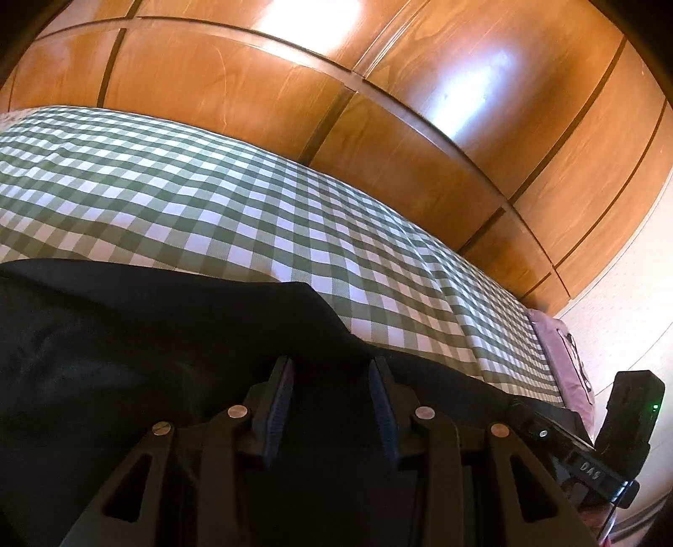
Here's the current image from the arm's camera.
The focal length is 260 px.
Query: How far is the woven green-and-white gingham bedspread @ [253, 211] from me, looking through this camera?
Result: 7.6 inches
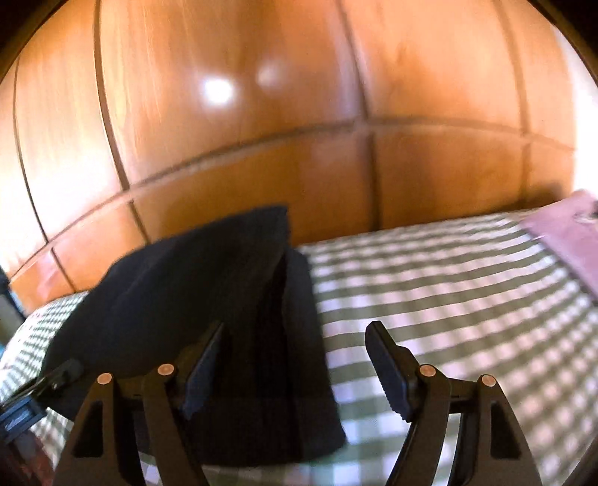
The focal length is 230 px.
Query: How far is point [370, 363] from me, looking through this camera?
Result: 5.9 inches
